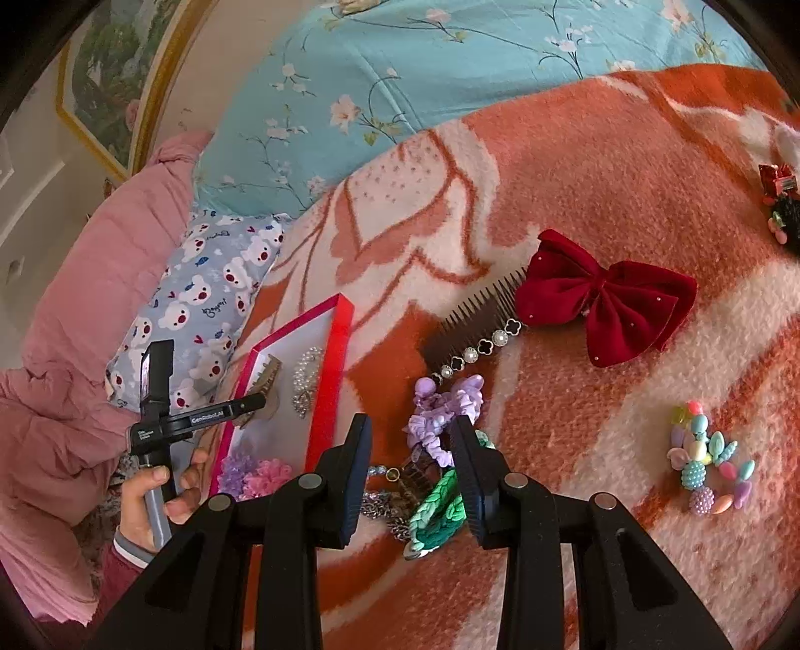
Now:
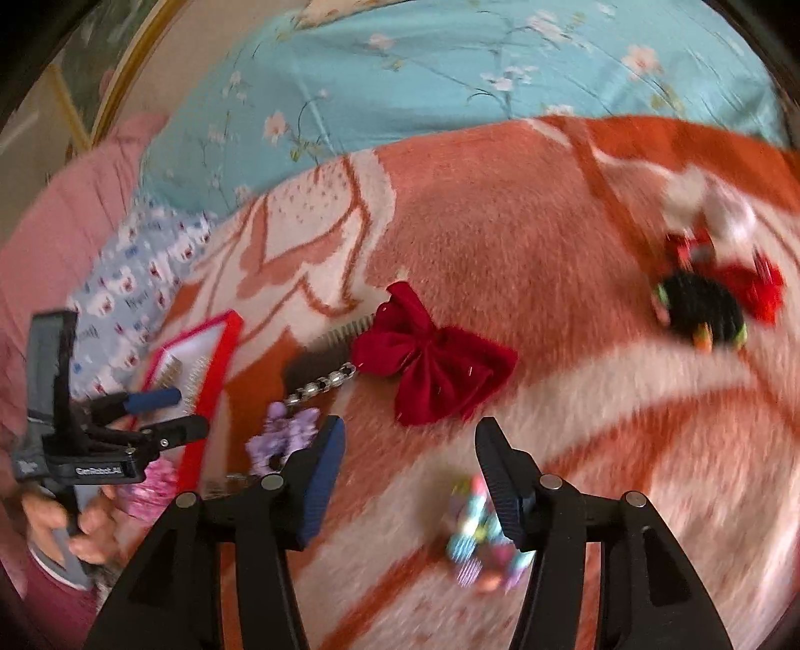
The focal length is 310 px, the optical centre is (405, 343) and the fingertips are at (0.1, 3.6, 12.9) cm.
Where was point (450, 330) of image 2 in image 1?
[625, 265]
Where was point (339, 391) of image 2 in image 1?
[502, 353]
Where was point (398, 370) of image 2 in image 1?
[576, 315]
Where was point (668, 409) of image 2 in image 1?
out of view
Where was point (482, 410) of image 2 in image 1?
[673, 340]
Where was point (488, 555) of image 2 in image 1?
[716, 477]
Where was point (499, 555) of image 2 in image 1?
[726, 474]
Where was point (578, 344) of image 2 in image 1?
[732, 268]
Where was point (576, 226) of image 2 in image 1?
[687, 168]
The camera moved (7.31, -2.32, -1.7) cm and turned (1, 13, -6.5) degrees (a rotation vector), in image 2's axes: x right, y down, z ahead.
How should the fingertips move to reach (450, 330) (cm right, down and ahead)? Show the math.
In image 1: (625, 265)
Lens distortion: too large to triangulate
Depth by eye ≈ 19.4 cm
Right of the camera = (x - centre x) · depth / focal length = (450 - 405) · 19.4 / 310 = 2.8 cm
Down from the camera = (y - centre y) · depth / focal length = (330 - 343) · 19.4 / 310 = -0.8 cm
Offset = (right, down, depth) - fingertips = (2.8, -0.8, 19.4) - (0.1, 3.6, 12.9) = (2.7, -4.4, 6.5) cm
Is that point where the fingertips would close? no
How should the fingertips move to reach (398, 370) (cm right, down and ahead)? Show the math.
In image 1: (576, 315)
Lens distortion: too large to triangulate
Depth by eye ≈ 21.4 cm
Right of the camera = (x - centre x) · depth / focal length = (398 - 405) · 21.4 / 310 = -0.5 cm
Down from the camera = (y - centre y) · depth / focal length = (370 - 343) · 21.4 / 310 = 1.9 cm
Offset = (right, down, depth) - fingertips = (-0.5, 1.9, 21.4) - (0.1, 3.6, 12.9) = (-0.6, -1.7, 8.5) cm
Is that point where the fingertips would close? no
